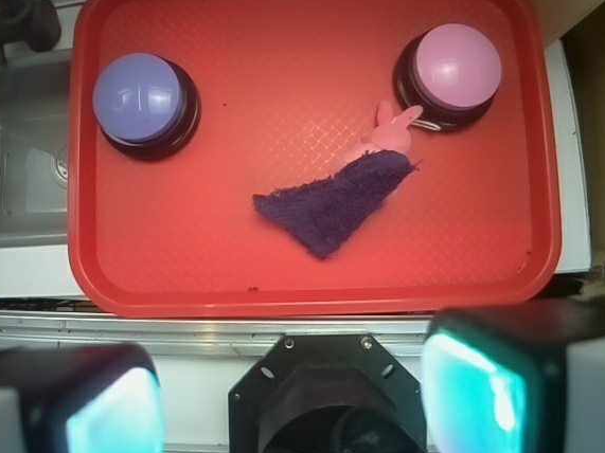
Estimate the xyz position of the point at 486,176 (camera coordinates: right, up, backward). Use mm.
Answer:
(163, 45, -309)

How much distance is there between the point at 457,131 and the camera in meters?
0.310

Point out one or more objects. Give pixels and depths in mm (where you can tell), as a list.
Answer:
- small pink plush toy (392, 127): 295 mm
- pink button (458, 68): 281 mm
- red tray (291, 267): 294 mm
- dark blue towel (334, 201)
- lavender-blue button (138, 95): 267 mm

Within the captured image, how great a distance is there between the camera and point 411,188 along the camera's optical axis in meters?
0.304

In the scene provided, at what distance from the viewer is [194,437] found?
0.292m

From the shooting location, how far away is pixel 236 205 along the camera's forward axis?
296 millimetres

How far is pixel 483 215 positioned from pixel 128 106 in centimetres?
30.9

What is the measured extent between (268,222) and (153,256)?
0.102 metres

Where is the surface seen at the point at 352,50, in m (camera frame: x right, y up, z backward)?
(0.044, 0.157, -0.312)

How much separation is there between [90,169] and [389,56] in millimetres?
280

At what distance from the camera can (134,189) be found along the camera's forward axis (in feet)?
0.967

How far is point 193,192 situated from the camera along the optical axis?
0.296m

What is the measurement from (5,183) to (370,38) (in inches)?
14.21

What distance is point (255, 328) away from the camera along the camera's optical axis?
0.959 feet

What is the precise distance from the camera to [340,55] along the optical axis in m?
0.311
